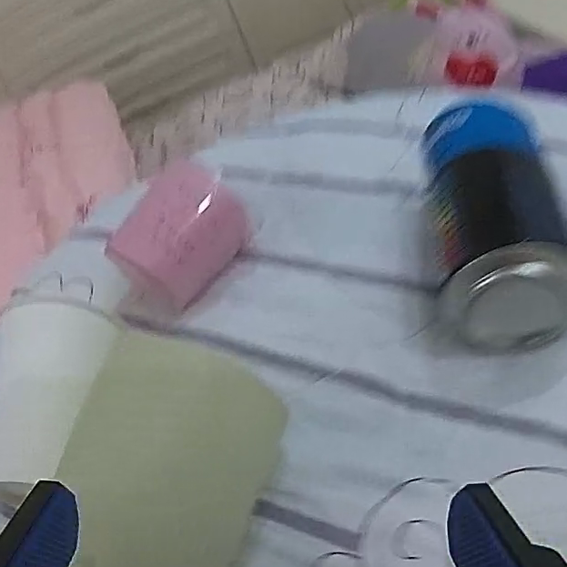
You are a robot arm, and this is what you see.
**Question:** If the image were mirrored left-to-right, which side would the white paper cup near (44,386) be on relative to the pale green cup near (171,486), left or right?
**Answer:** right

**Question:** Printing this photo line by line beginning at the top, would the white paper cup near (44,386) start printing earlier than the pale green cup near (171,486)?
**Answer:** yes

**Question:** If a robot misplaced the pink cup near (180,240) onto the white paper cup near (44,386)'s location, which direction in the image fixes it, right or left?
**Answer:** right

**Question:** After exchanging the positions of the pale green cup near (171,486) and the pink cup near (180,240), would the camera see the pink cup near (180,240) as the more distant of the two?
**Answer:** no

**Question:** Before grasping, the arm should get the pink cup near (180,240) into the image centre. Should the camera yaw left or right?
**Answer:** left

